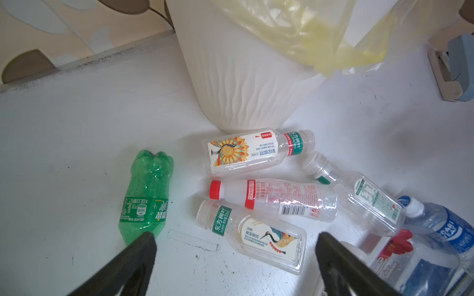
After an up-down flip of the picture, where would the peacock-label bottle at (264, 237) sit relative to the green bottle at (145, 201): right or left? right
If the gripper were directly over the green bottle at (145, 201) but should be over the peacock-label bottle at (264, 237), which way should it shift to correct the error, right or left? right
